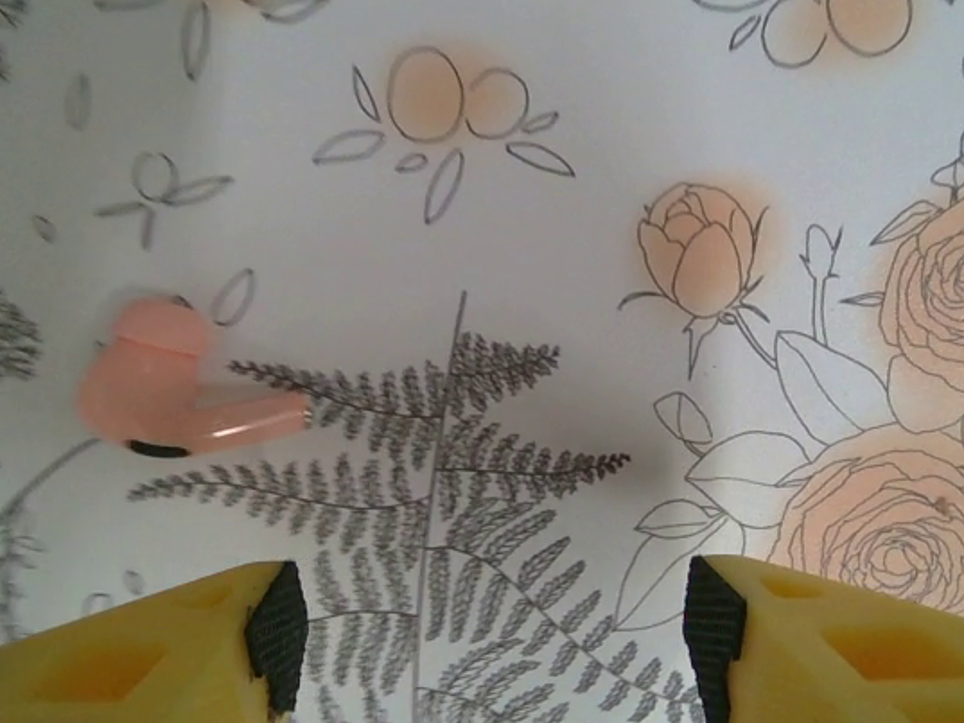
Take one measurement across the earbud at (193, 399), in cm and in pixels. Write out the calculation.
Real size: about 2.6 cm
Edge pixels: (105, 349), (264, 439)
Apparent size = sqrt((264 - 105)^2 + (439 - 349)^2) = 183 px
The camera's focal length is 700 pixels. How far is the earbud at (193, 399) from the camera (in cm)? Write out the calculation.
Depth = focal length * real size / apparent size = 700 * 2.6 / 183 = 9.9 cm
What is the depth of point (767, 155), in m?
0.097
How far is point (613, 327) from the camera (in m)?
0.103
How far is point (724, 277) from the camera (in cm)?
10.1
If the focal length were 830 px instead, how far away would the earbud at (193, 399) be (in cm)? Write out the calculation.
Depth = focal length * real size / apparent size = 830 * 2.6 / 183 = 11.8 cm
